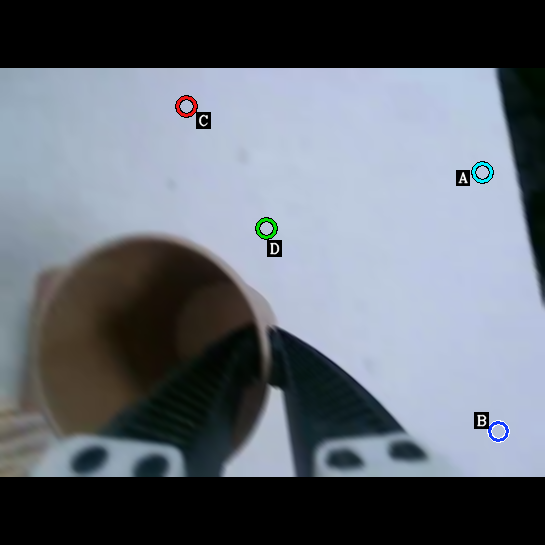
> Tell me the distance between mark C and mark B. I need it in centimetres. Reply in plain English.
The distance is about 40.5 centimetres.
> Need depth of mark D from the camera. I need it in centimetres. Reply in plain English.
Close to 32.7 centimetres.
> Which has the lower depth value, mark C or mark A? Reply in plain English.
Mark C is nearer the lens.
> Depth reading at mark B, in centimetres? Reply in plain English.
I'd say 36.2 centimetres.
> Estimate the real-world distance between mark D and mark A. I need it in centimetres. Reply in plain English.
23.7 centimetres or so.
